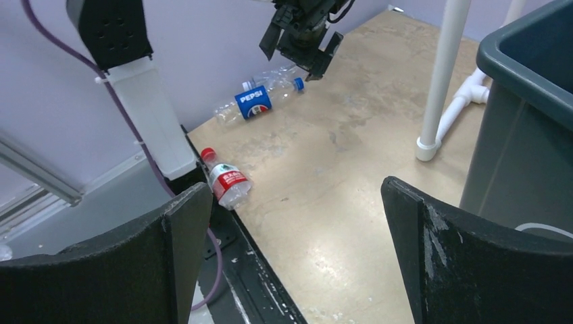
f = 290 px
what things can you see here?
plastic bottles, a dark bin, white pipes, gripper fingers
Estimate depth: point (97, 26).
The depth of point (97, 26) is 294 millimetres.
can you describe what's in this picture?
a robot gripper's view of a pale floor with some plastic bottles lying on it, next to a dark bin and white pipes.
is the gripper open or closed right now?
it's open
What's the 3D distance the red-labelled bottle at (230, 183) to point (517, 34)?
The direct distance between the red-labelled bottle at (230, 183) and point (517, 34) works out to 481 millimetres.
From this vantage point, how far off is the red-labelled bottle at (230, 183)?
Measured from the camera, the red-labelled bottle at (230, 183) is 579 millimetres away.
